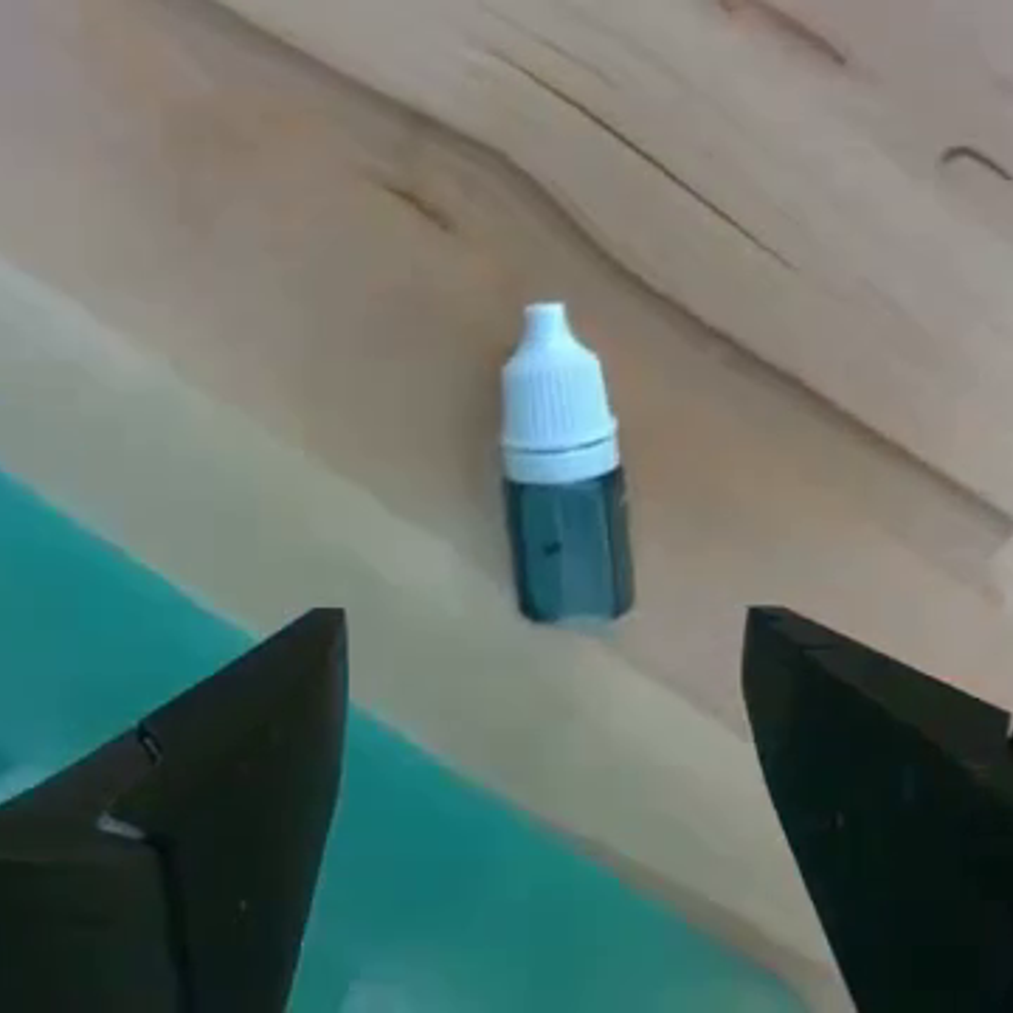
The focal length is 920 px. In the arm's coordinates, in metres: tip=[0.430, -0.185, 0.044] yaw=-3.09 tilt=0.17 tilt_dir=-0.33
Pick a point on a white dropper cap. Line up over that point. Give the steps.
White dropper cap: at (561, 448)
Going straight down, the gripper lands at: (580, 569)
Gap right in the picture ≈ -0.004 m
Gap up in the picture ≈ 0.018 m
Picture right, in the arm's axes = (cos(yaw), sin(yaw)) = (cos(-3.09), sin(-3.09)) = (-0.999, -0.052)
Picture up, in the arm's axes = (-sin(yaw), cos(yaw)) = (0.052, -0.999)
Move = gap right × picture right + gap up × picture up = -0.004 × (-0.999, -0.052) + 0.018 × (0.052, -0.999) = (0.005, -0.018) m
New position = tip + move = (0.430, -0.185) + (0.005, -0.018) = (0.435, -0.203) m
Length of the move = √(0.005² + (-0.018)²) = 0.019 m
Already lined up (within 0.02 m)? 0.019 < 0.02, so yes
